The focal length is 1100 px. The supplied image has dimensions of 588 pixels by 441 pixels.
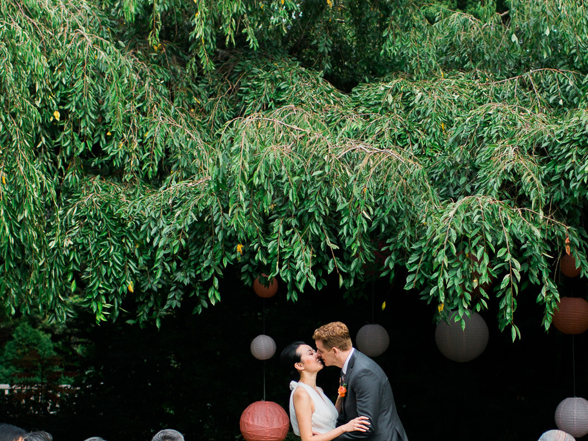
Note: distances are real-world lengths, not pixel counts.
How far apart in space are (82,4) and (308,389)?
4.81 metres

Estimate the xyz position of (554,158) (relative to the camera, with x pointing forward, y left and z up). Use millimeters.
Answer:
(8617, -2063, 487)

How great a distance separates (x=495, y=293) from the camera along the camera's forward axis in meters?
8.43

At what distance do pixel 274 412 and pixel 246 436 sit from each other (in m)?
0.34

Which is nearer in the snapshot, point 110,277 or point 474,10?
point 110,277

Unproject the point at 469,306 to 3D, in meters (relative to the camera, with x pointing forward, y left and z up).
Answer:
(8.34, -1.35, -0.66)

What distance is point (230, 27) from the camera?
35.4 feet

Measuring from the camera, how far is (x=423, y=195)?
8519 millimetres

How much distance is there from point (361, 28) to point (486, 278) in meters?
4.60

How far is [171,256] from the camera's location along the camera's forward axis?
29.3ft

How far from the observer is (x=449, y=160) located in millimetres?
9041

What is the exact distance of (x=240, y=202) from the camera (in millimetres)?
8429

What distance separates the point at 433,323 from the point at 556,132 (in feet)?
18.4

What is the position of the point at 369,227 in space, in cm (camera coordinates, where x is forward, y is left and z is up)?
(844, -59, -6)

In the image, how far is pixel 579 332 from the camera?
33.3 ft

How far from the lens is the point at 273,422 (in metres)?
8.99

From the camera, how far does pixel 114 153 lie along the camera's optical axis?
32.3ft

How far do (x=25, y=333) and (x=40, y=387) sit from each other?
198 inches

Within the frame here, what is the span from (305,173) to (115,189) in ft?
6.18
